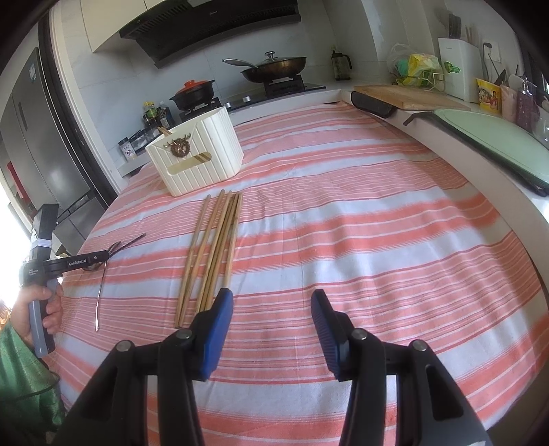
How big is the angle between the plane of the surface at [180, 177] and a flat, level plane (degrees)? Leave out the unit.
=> 86
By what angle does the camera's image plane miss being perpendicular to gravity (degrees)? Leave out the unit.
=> 50
